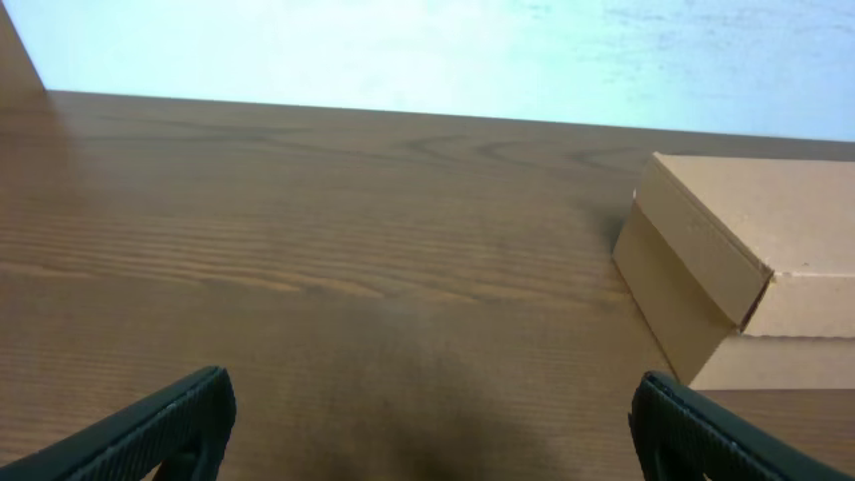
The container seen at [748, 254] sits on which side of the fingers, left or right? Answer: right
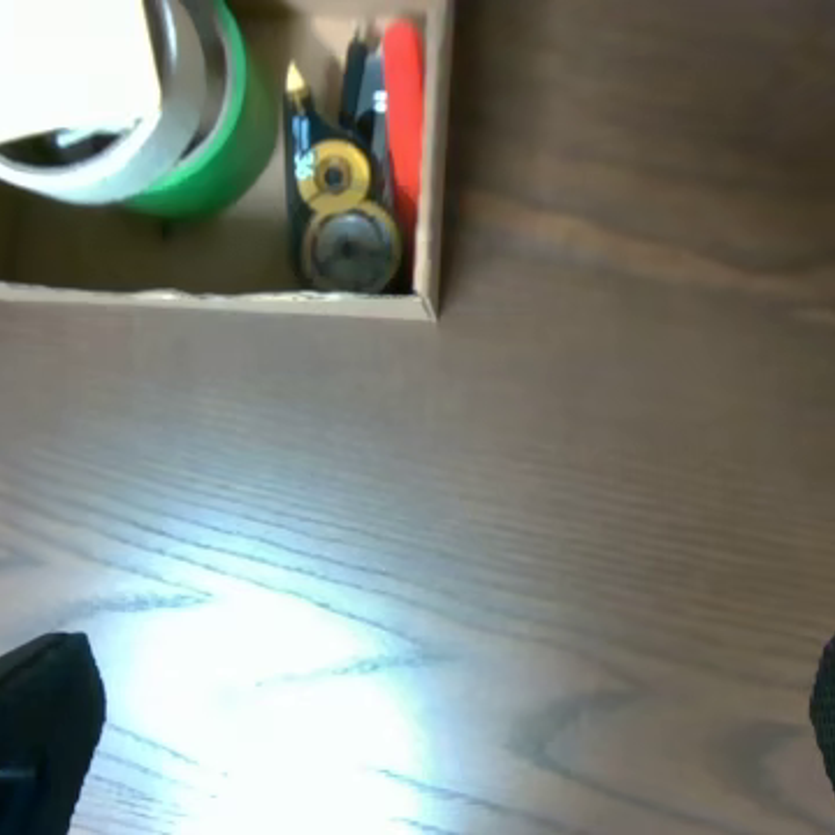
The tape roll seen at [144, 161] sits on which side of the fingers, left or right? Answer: left
